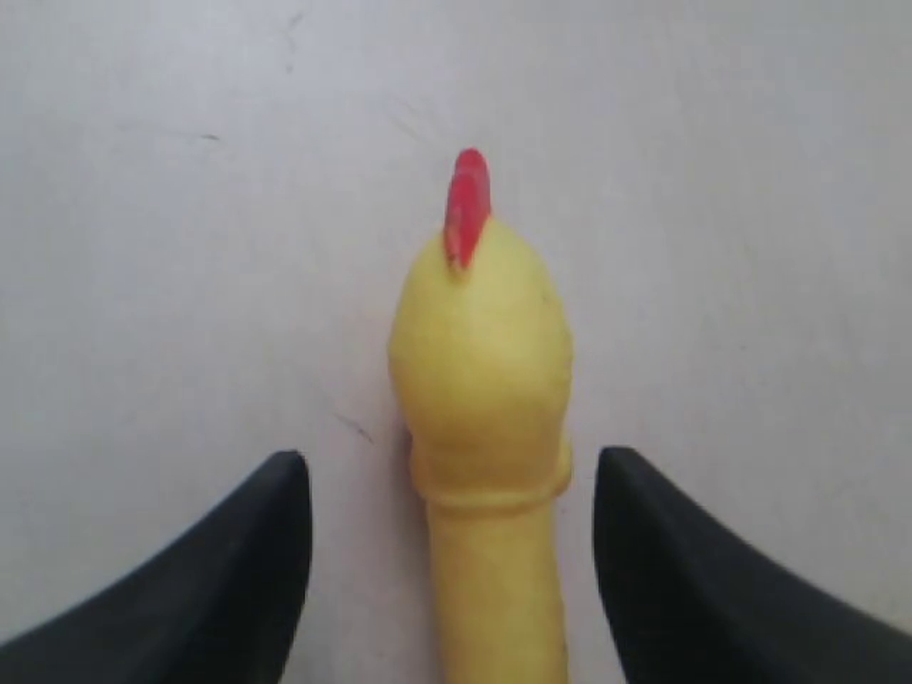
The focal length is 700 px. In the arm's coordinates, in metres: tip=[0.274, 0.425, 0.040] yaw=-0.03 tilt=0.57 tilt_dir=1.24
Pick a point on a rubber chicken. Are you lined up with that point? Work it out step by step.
Rubber chicken: at (482, 341)
Spot straight below the gripper: (435, 492)
Gap right in the picture ≈ 0.005 m
Gap up in the picture ≈ 0.027 m
Picture right, in the arm's axes = (cos(yaw), sin(yaw)) = (cos(-0.03), sin(-0.03)) = (1.000, -0.030)
Picture up, in the arm's axes = (-sin(yaw), cos(yaw)) = (0.030, 1.000)
Move = gap right * picture right + gap up * picture up = 0.005 * (1.000, -0.030) + 0.027 * (0.030, 1.000) = (0.006, 0.027) m
New position = tip + move = (0.274, 0.425) + (0.006, 0.027) = (0.280, 0.452) m
Length of the move = sqrt(0.006^2 + 0.027^2) = 0.028 m
Lined up (within 0.02 m)? 0.028 >= 0.02, so no
